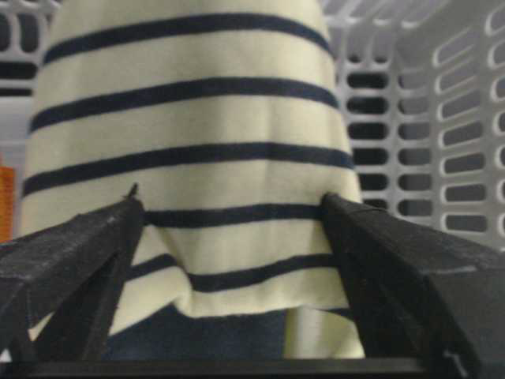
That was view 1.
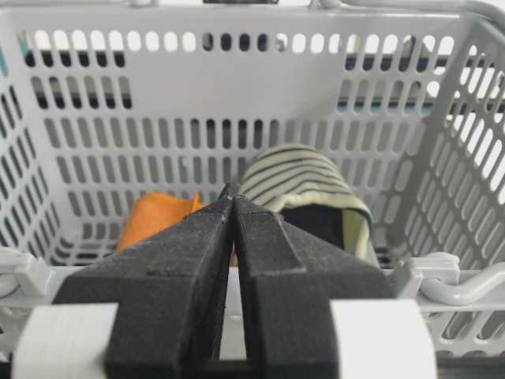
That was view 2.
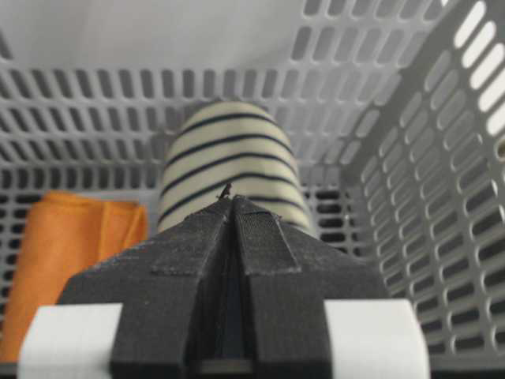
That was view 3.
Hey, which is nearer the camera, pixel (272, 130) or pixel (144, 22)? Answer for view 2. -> Pixel (144, 22).
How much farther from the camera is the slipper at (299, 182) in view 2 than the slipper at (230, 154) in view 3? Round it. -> 7 cm.
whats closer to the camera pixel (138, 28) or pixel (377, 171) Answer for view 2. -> Pixel (138, 28).
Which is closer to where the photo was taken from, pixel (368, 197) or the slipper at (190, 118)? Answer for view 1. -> The slipper at (190, 118).
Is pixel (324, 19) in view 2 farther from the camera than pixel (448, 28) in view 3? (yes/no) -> Yes.
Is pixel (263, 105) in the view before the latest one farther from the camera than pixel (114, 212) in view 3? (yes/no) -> Yes.
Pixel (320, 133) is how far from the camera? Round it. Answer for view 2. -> 51 cm.
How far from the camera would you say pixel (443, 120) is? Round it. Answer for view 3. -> 35 cm.
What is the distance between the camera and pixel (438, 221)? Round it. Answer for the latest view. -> 36 cm.
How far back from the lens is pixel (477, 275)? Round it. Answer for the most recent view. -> 31 cm.
